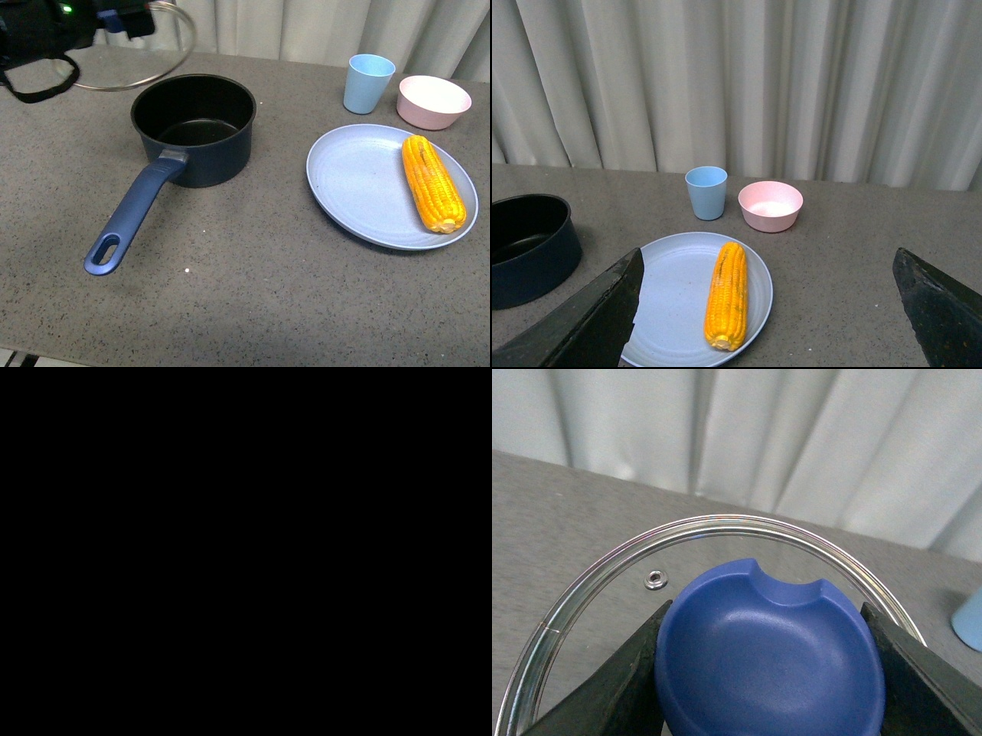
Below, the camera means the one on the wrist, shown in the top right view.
> The plate @ (672, 284) — left of the gripper or not?
Options: Yes | No
Yes
> The corn @ (727, 295) — left of the gripper or not?
Options: Yes | No
Yes
> Vertical offset of the plate @ (672, 284) w.r.t. gripper axis, gripper frame.
Options: up: 26.9 cm | down: 26.9 cm
down: 26.9 cm
> Would moving the gripper 30 cm in its pointing direction leave it still before the plate @ (672, 284)?
Options: Yes | No
No
> Along the direction of approach, how far does the corn @ (727, 295) lie ahead of the tips?
Options: 17.7 cm | 8.4 cm
17.7 cm
